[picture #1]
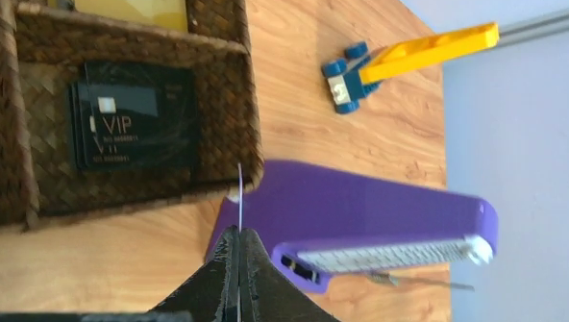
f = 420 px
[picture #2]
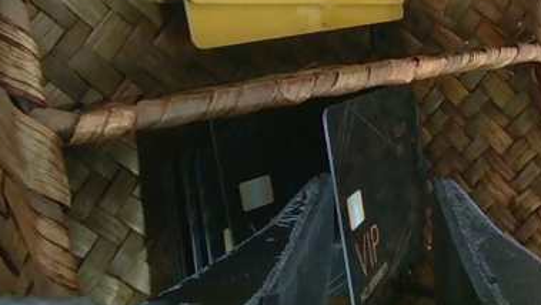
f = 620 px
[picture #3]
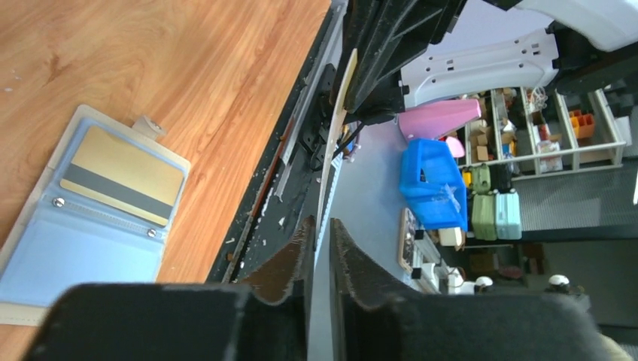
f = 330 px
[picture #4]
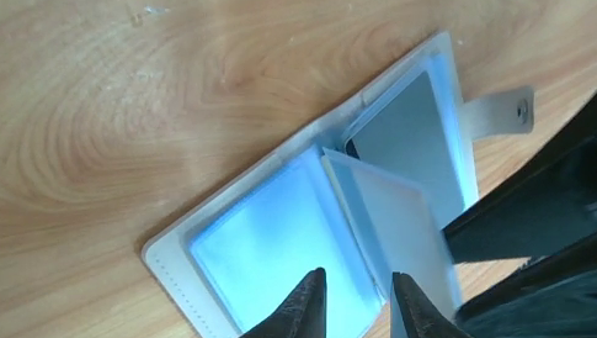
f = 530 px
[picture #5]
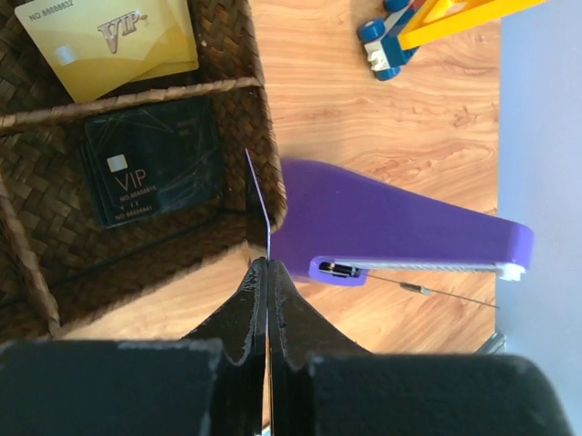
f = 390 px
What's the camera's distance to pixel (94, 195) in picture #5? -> Somewhere near 233 millimeters.
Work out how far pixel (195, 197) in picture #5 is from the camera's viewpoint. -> It's 277 millimeters away.
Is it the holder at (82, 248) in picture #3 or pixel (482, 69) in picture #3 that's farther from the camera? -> Pixel (482, 69) in picture #3 is the more distant one.
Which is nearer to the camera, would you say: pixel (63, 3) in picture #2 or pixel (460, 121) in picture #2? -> It looks like pixel (63, 3) in picture #2 is nearer.
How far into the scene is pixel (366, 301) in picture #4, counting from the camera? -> About 243 millimeters from the camera.
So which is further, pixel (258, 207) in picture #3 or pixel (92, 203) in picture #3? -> Pixel (258, 207) in picture #3 is further away.
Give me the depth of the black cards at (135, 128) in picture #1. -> Maybe 270 millimeters.
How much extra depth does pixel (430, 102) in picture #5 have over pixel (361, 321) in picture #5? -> I'd say 72 millimeters.
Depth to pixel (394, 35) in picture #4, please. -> Approximately 222 millimeters.
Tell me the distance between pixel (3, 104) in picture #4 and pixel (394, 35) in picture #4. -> 143 millimeters
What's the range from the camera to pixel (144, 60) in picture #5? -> Approximately 237 millimeters.
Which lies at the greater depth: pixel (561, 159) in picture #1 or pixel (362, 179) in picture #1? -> I think pixel (561, 159) in picture #1.
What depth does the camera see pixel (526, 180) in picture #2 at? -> 194 millimeters, roughly.
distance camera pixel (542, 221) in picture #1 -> 745 millimeters or so.
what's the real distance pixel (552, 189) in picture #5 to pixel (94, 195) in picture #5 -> Roughly 769 millimeters.
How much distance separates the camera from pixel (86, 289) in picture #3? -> 34 millimeters from the camera.
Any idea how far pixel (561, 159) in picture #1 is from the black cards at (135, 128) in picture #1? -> Around 737 millimeters, point to point.
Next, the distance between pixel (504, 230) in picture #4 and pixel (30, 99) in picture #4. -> Just about 148 millimeters.
